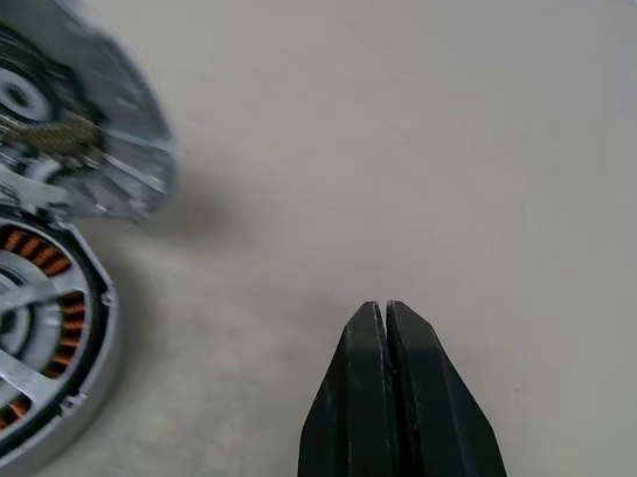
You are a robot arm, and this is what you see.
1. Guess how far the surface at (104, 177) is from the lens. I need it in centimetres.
14.7 cm
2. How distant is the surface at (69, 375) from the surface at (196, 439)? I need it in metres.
0.047 m
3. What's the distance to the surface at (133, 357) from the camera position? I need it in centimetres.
16.7 cm
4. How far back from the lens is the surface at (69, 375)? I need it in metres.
0.140 m
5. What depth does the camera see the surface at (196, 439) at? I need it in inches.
6.2 in
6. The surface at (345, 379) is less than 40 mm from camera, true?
no
